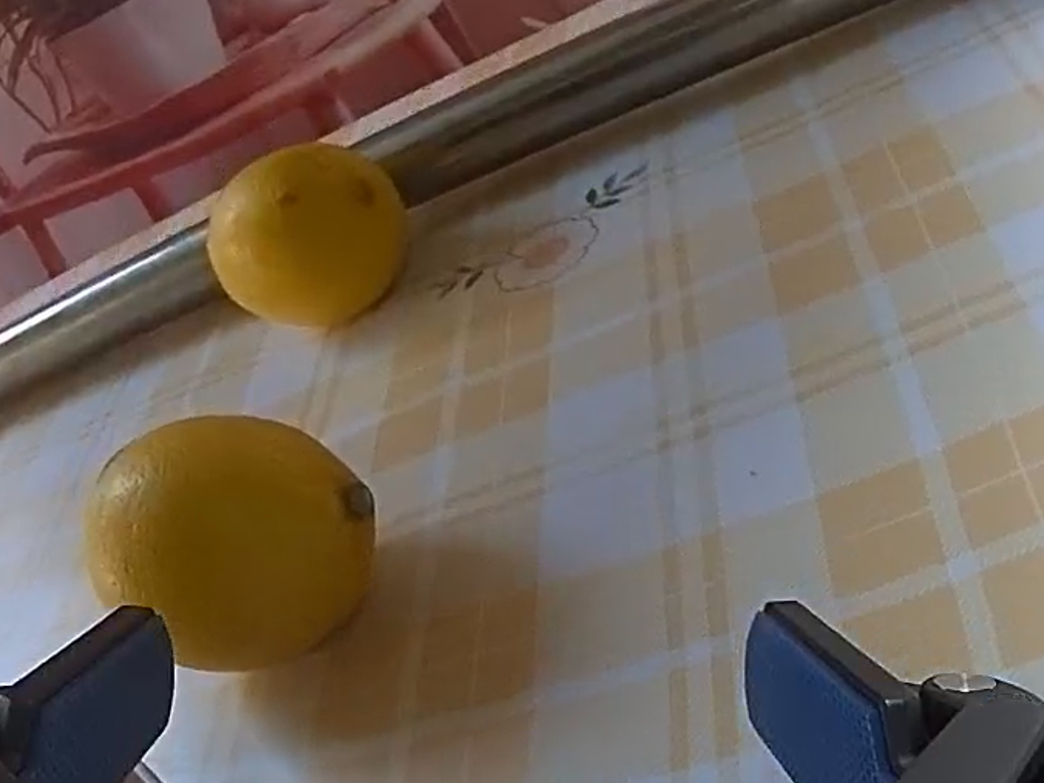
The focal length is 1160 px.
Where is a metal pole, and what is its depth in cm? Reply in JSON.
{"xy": [765, 0], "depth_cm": 32.3}
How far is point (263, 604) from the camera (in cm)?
22.0
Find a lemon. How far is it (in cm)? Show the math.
Position in the image: (224, 524)
Endpoints: (229, 416), (229, 671)
Size in pixels = 671 - 416 = 255 px
Physical size ≈ 5.2 cm
Distance from the camera = focal length · physical size / size in pixels = 1160 · 5.2 / 255 = 23.7 cm
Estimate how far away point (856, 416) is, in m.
0.209
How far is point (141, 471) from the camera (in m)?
0.227
